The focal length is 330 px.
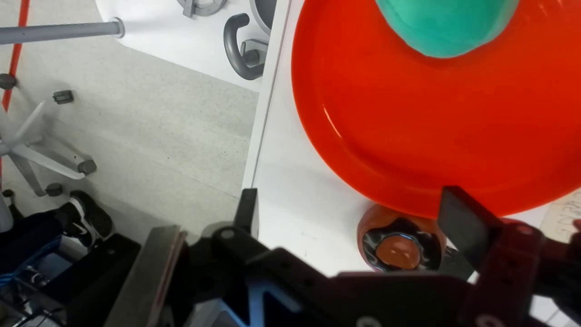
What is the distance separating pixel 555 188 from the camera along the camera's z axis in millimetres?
181

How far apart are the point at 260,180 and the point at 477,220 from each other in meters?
0.186

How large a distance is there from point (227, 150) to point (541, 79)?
1183mm

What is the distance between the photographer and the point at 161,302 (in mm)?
84

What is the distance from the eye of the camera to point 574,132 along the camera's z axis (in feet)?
0.587

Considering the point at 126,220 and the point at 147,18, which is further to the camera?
the point at 126,220

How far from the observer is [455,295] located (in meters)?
0.088

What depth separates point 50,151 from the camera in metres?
1.682

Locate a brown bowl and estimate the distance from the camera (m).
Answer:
(399, 250), 0.227 m

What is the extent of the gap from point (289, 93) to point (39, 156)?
5.648 ft

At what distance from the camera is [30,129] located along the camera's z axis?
158.2cm

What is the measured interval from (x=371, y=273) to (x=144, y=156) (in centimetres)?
153.1

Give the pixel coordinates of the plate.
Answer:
(422, 122)

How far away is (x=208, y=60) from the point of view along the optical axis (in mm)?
677

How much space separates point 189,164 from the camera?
1.397m

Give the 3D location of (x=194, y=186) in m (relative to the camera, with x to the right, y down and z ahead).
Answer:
(-0.411, 0.102, 1.437)

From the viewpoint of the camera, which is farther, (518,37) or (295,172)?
(295,172)

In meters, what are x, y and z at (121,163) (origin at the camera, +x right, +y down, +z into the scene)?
(-0.780, 0.000, 1.548)

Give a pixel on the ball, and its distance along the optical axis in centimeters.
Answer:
(447, 27), 16.8 centimeters

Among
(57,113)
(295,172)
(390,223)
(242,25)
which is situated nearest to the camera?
(390,223)
